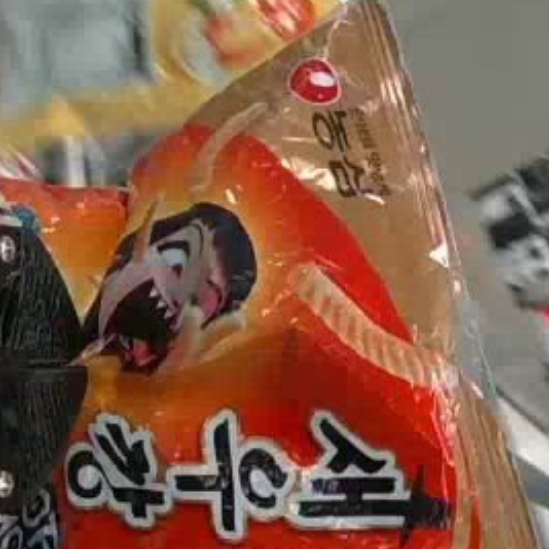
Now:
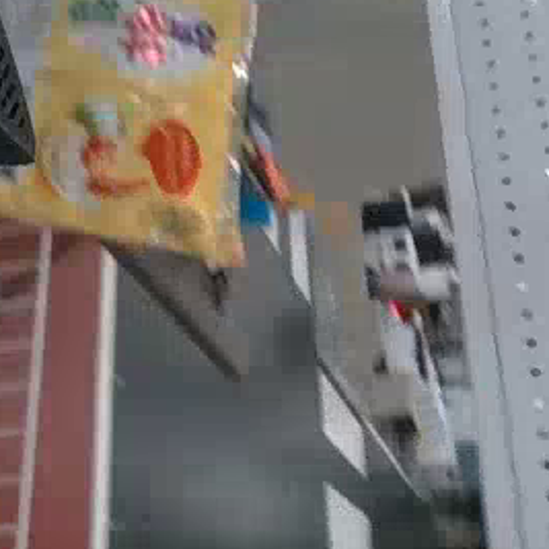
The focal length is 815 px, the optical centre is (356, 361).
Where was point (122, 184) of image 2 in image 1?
[248, 49]
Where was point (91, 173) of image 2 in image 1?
[217, 48]
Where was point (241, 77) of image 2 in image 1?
out of view
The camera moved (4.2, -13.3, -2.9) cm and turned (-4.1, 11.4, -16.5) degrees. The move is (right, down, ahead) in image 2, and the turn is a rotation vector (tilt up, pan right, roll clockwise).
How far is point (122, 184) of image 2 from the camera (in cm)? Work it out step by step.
In image 1: (248, 49)
Lens distortion: small
Without the rotation = (248, 49) rotated by (4.1, -11.4, 16.5) degrees = (183, -76)
Parallax in y = -76 - 184 = -260 px
Pixels from centre = -76 - 361 = -437 px
Depth = (focal length * move down - pixels from centre * move ahead) / parallax = (815 * (-13.3) - (-437) * (-2.9)) / (-260) = (-10839.5 - 1267.3) / (-260) = -12106.8 / (-260) = 46.6 cm
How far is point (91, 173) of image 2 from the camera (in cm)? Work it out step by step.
In image 1: (217, 48)
Lens distortion: small
Without the rotation = (217, 48) rotated by (4.1, -11.4, 16.5) degrees = (150, -90)
Parallax in y = -90 - 173 = -263 px
Pixels from centre = -90 - 361 = -451 px
Depth = (focal length * move down - pixels from centre * move ahead) / parallax = (815 * (-13.3) - (-451) * (-2.9)) / (-263) = (-10839.5 - 1307.9) / (-263) = -12147.4 / (-263) = 46.2 cm
